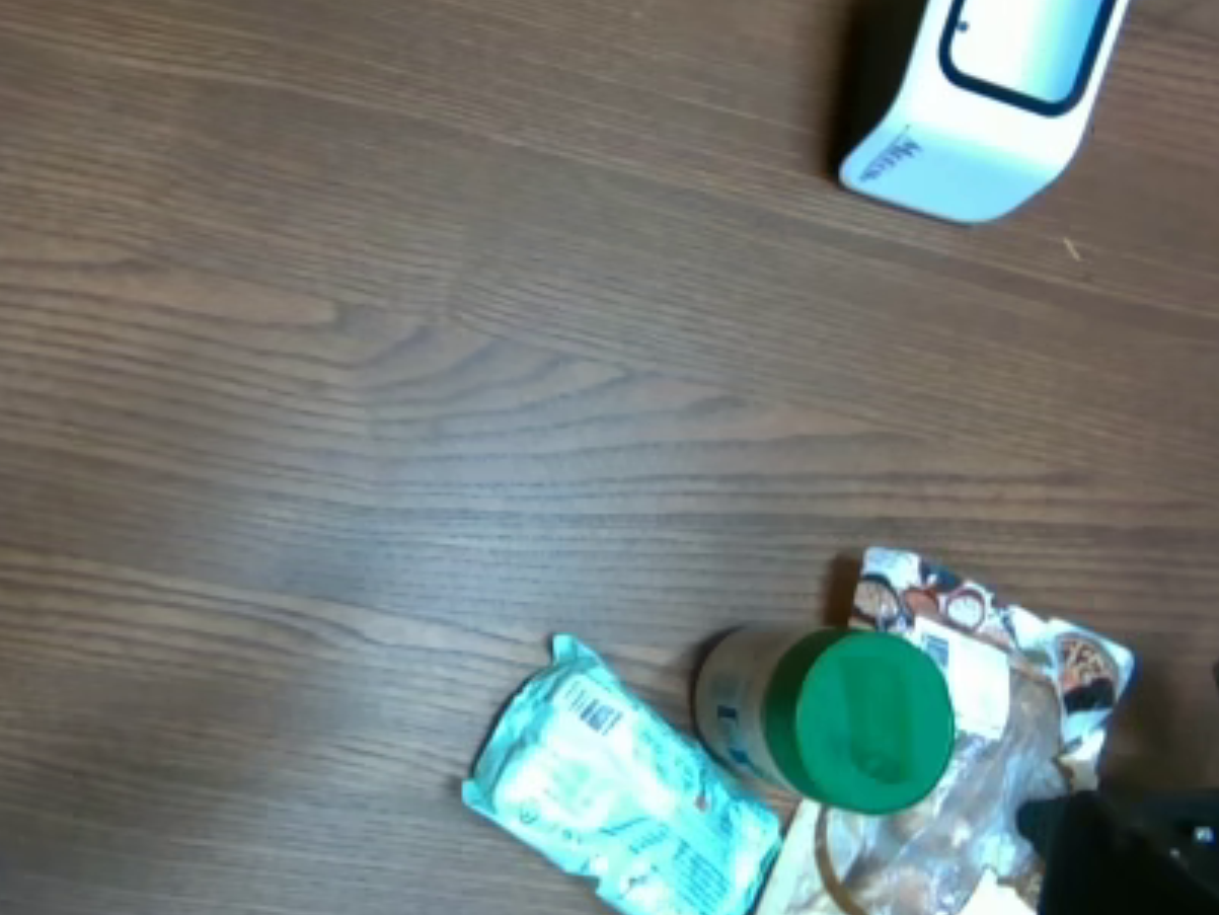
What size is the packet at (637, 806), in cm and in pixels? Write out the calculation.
Physical size ≈ 12.1 cm
Edge pixels: (509, 712), (756, 893)
Size in pixels = √((756 - 509)² + (893 - 712)²) = 306 px
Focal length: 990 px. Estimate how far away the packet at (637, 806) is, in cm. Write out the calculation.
Distance from the camera = focal length · physical size / size in pixels = 990 · 12.1 / 306 = 39.1 cm
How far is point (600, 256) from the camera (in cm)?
44.0
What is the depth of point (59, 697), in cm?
37.5
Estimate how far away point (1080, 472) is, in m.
0.483
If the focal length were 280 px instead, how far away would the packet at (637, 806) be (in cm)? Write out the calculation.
Distance from the camera = focal length · physical size / size in pixels = 280 · 12.1 / 306 = 11.1 cm
